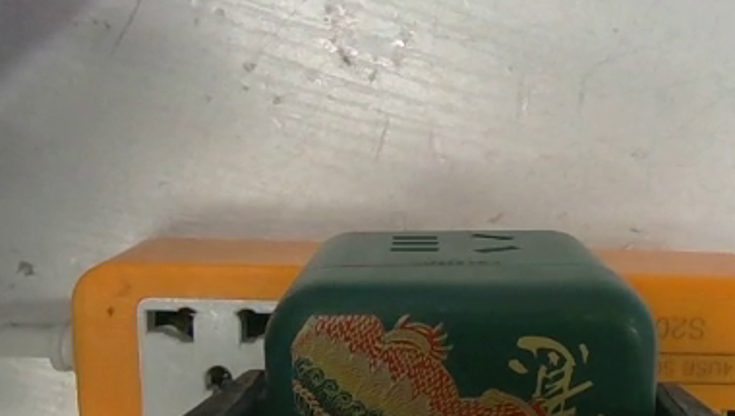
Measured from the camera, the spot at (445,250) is 14.2 centimeters away.
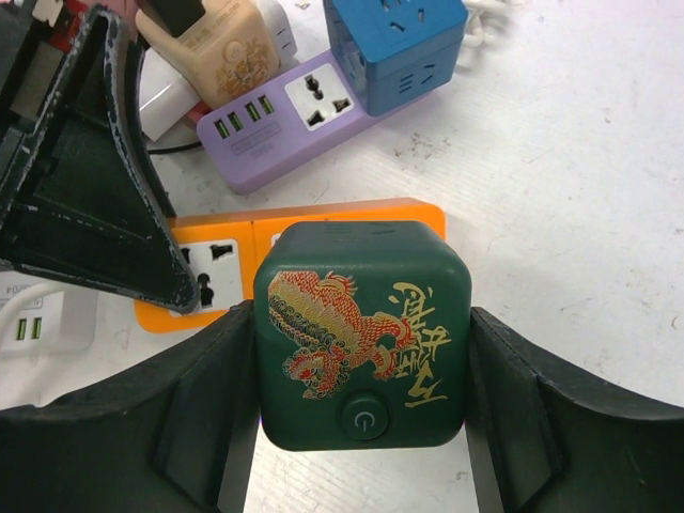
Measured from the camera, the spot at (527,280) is 28.1 centimeters away.
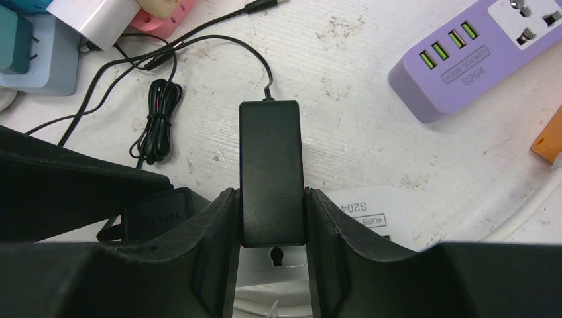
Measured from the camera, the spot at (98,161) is 12.3 centimeters away.
